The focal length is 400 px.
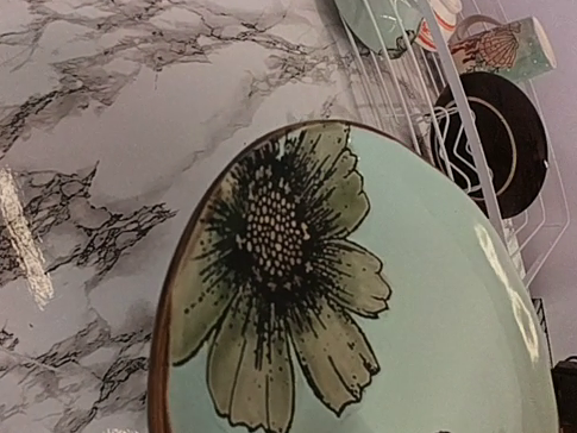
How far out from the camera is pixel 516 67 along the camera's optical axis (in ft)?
1.382

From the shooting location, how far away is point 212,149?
273 millimetres

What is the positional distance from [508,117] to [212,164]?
0.270m

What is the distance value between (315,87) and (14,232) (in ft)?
0.892

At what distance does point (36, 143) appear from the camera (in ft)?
0.646

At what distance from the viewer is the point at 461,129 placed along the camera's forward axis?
34.8cm

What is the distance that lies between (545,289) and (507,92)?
1.623 feet

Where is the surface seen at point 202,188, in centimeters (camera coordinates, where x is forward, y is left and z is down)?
(26.3, 5.7, -1.9)

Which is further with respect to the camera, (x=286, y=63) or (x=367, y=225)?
(x=286, y=63)

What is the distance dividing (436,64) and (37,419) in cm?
55.3

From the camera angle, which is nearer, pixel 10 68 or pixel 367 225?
pixel 367 225

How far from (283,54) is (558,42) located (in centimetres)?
48.4

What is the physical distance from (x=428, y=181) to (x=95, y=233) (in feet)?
0.584

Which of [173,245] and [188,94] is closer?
[173,245]

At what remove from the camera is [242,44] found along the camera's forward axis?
308mm

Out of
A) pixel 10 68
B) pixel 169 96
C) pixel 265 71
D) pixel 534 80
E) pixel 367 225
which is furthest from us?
pixel 534 80

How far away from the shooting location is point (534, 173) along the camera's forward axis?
0.326m

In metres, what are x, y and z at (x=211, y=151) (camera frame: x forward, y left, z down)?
(0.272, 0.053, -0.045)

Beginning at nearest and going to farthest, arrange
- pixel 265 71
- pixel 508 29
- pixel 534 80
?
pixel 265 71, pixel 508 29, pixel 534 80

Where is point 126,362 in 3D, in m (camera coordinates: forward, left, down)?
(0.206, 0.093, 0.080)

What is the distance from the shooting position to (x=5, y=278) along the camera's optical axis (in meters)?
0.174

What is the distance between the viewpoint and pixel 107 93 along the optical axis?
0.230 metres

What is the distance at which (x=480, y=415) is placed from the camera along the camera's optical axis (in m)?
0.146
